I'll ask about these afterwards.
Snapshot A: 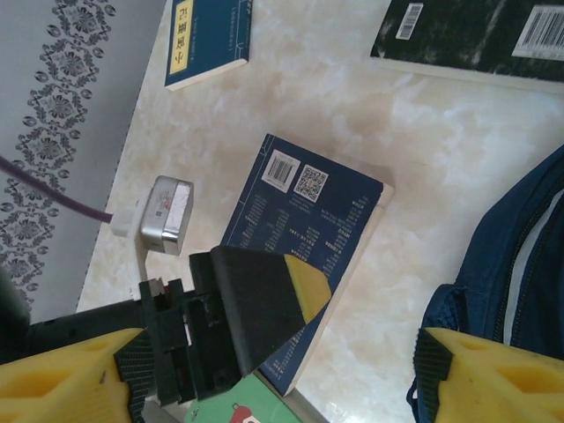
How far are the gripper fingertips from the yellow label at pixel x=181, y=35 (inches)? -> 16.9 inches
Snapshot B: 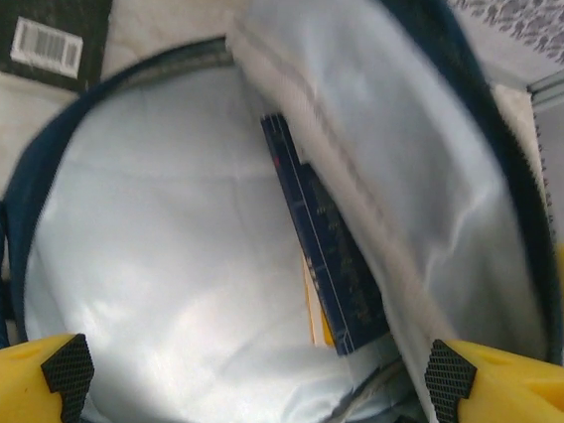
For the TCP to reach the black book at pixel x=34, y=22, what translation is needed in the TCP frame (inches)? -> Left by 5.8 inches, then up by 2.9 inches, then forward by 8.3 inches
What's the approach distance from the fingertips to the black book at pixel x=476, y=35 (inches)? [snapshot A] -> 6.9 inches
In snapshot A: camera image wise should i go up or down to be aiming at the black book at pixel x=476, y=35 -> Up
